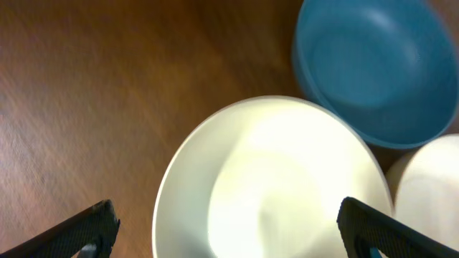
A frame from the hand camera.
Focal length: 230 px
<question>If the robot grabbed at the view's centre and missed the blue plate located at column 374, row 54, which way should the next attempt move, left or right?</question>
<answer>right</answer>
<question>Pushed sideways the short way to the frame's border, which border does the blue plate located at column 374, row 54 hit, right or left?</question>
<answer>right</answer>
